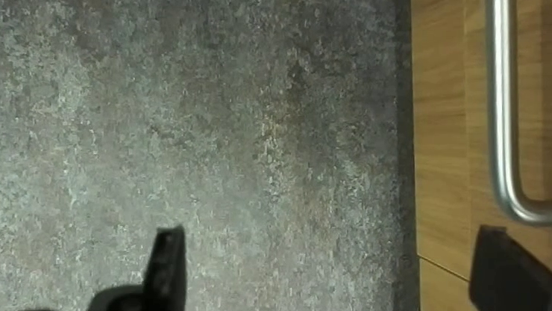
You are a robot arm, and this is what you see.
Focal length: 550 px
In this picture, how far from the camera is the spot at (429, 217)? A rough figure will do. Write numbers in words. -> Eighty centimetres.
Distance of the spot at (273, 78) from the lens? A rough figure will do. Write numbers in words. -> Ninety-one centimetres.
Depth reading at the floor located at (227, 134)? A rough figure will do. Write numbers in words. -> Ninety centimetres.
How far from the floor located at (227, 134) is the spot at (83, 302)? A rough figure will do. Write numbers in words. -> Thirty-six centimetres.
Depth estimate for the spot at (416, 119), please. A rough figure will do. Write numbers in words. -> Eighty-four centimetres.
Range to the spot at (250, 119)? A rough figure will do. Write numbers in words. -> Ninety-one centimetres.
Estimate the camera's range to the spot at (362, 309). A rough figure will do. Write numbers in words. -> Ninety-four centimetres.
